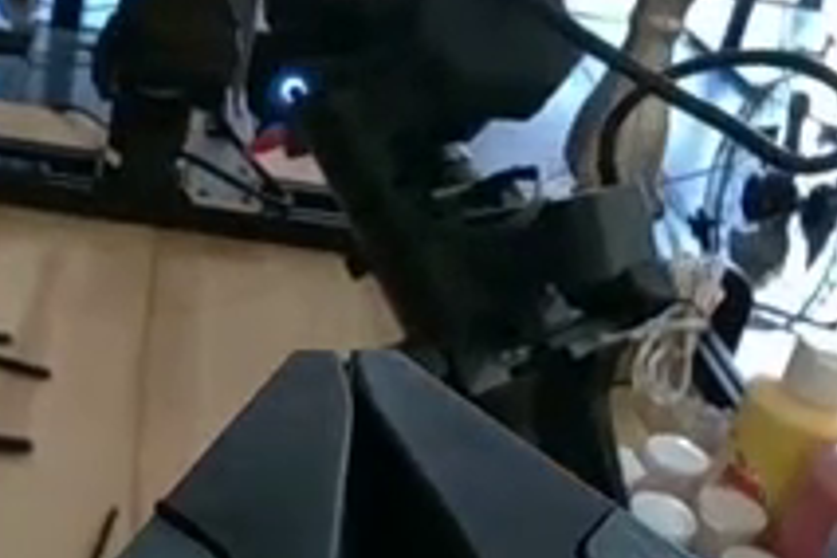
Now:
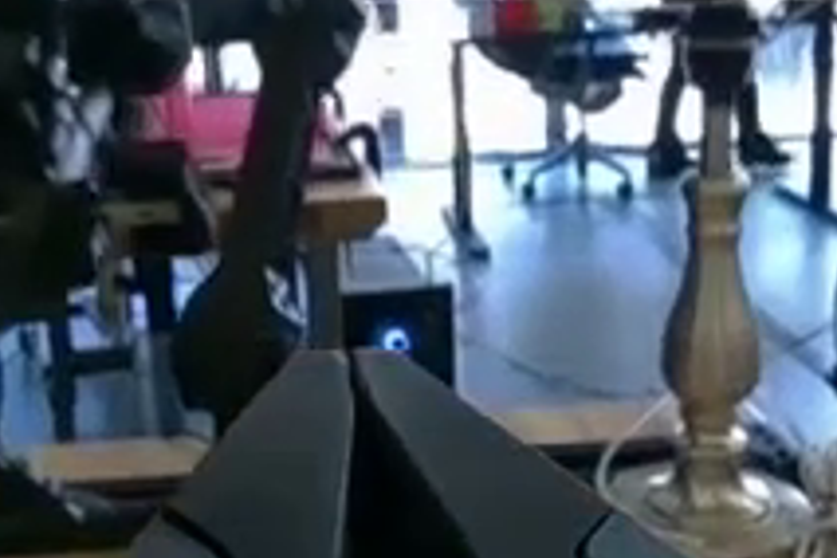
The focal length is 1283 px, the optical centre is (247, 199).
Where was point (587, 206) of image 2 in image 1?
hidden
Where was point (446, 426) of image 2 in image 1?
on the gripper
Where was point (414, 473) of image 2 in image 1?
on the gripper
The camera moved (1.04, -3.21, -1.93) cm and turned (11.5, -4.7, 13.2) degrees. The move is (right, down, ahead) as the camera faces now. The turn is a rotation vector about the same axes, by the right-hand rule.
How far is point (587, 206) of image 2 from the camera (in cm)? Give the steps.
Same point in image 1: hidden, so can't triangulate
Estimated depth ~ 478.1 cm
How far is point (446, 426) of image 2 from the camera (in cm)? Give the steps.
Same point in image 1: it moves with the camera, so can't triangulate
Estimated depth ~ 8.9 cm
